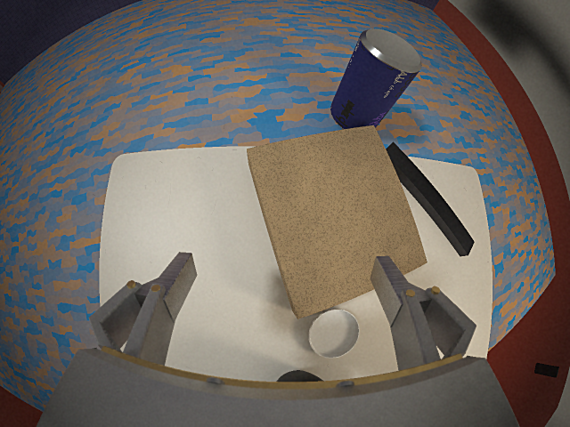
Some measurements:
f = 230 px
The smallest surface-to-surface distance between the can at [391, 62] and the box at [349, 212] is 0.7 centimeters.
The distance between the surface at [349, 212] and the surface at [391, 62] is 14.1 centimeters.
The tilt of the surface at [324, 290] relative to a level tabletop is 0 deg.
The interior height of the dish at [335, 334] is 0.7 centimeters.
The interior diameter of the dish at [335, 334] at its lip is 5.1 centimeters.
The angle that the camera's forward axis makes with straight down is 14 deg.
